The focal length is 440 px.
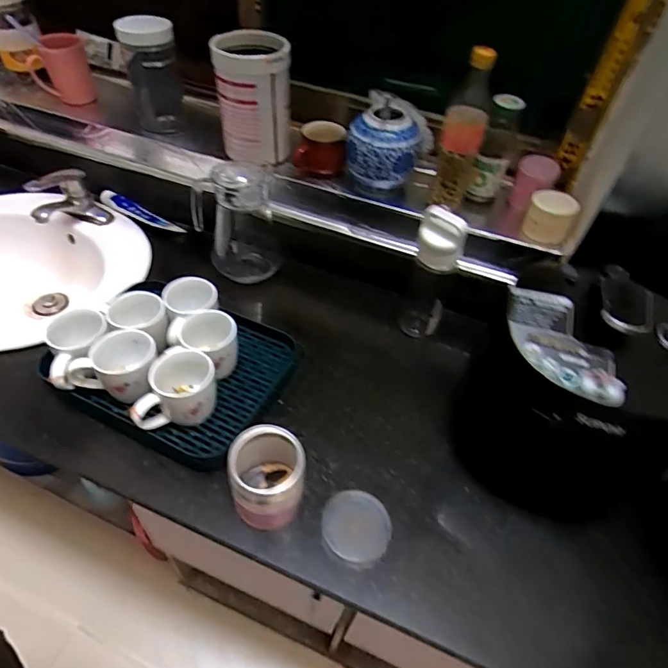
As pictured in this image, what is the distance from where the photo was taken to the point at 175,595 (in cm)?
108.7

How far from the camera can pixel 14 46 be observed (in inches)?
34.44

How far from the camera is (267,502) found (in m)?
0.489

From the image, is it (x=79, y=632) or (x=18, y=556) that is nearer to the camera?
(x=79, y=632)

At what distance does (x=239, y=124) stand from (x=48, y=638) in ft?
3.774

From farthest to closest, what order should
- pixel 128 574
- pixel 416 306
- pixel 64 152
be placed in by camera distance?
1. pixel 128 574
2. pixel 64 152
3. pixel 416 306

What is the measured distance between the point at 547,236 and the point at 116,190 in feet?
2.812

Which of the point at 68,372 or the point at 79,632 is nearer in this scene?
the point at 68,372

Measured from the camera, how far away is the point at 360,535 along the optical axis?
0.540m

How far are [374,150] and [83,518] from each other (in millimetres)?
1176

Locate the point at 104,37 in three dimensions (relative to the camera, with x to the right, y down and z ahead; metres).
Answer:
(-0.503, -0.651, 0.976)

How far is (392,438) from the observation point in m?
0.657

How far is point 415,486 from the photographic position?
606mm

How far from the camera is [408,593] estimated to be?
512mm

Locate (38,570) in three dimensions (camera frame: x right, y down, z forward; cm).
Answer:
(-71.8, 57.4, 108.0)

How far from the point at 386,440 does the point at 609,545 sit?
12.06 inches

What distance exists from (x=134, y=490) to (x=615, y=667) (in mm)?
585

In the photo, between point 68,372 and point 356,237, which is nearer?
point 68,372

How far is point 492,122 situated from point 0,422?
83.3 cm

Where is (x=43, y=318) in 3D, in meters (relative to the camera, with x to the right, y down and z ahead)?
(-0.601, -0.031, 0.919)

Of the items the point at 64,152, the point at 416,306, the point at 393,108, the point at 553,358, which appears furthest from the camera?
the point at 64,152

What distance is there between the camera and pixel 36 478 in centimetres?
124.5

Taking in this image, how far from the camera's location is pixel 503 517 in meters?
0.588
